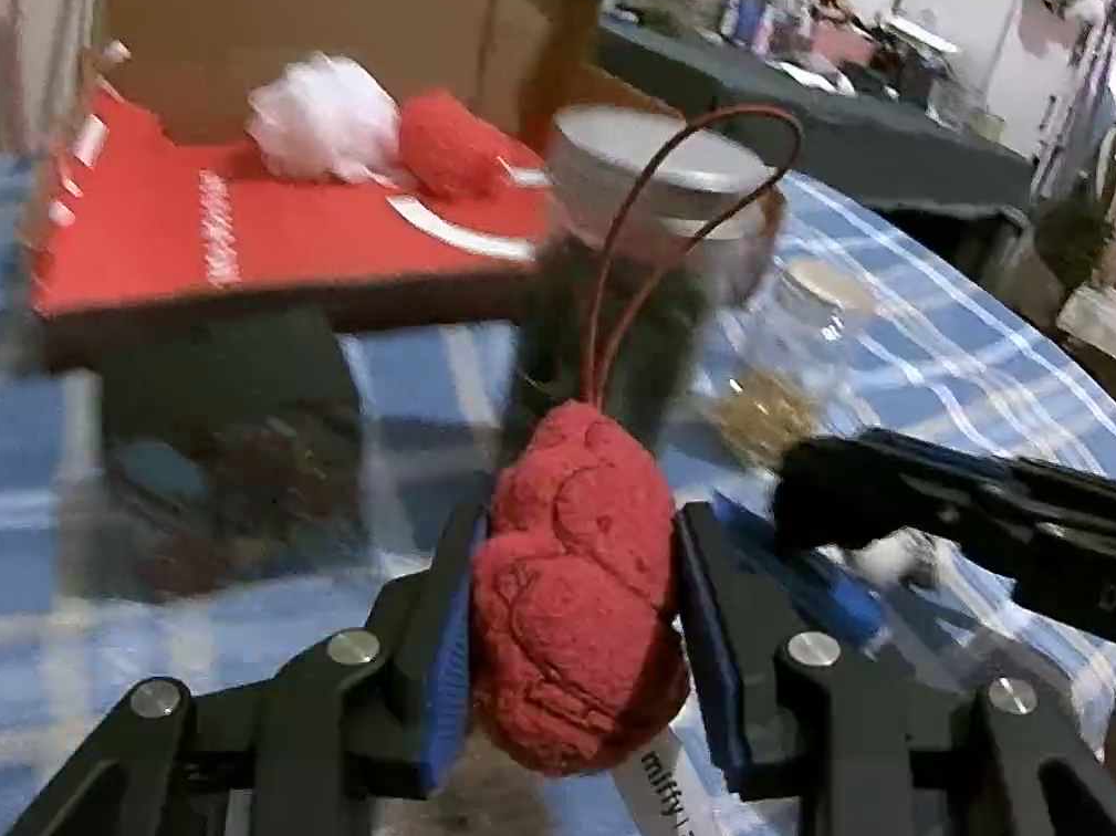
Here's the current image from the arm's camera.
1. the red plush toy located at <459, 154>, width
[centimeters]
5.7
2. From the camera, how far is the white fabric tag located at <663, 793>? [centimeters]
9.7
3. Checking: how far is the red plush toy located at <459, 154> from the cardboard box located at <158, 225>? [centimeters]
18.1
